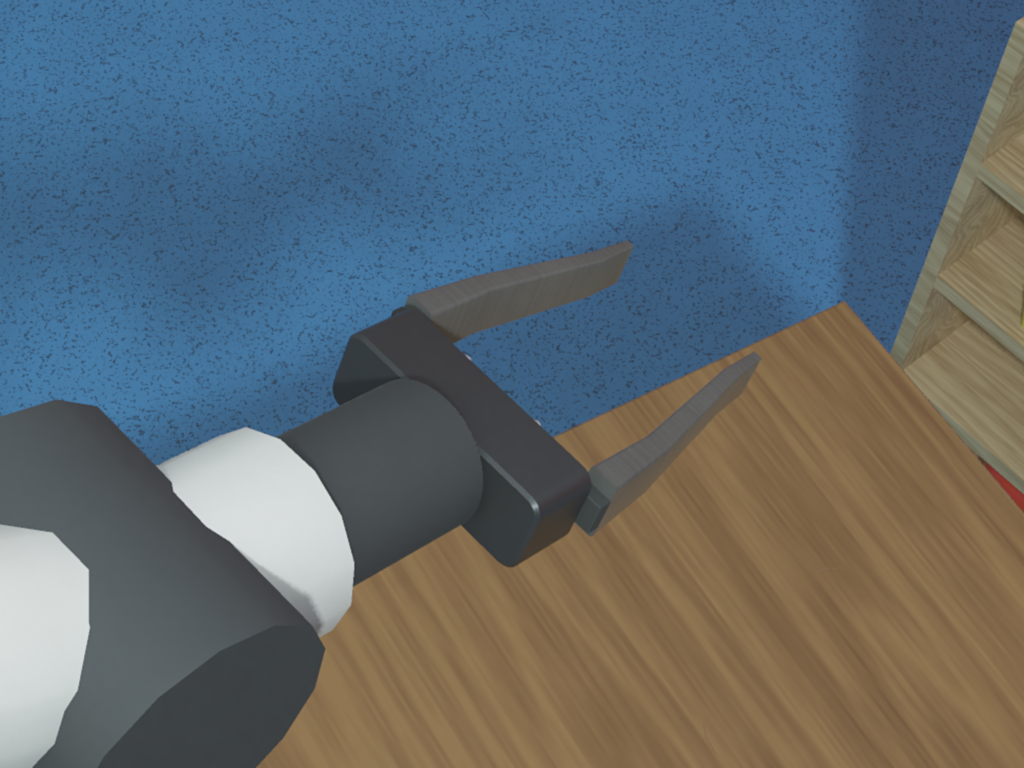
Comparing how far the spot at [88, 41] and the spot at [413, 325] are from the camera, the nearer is the spot at [413, 325].
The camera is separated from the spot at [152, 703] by 50.8 centimeters.
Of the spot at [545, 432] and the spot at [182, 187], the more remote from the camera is the spot at [182, 187].
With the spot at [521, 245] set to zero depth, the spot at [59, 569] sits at -163.8 centimeters.
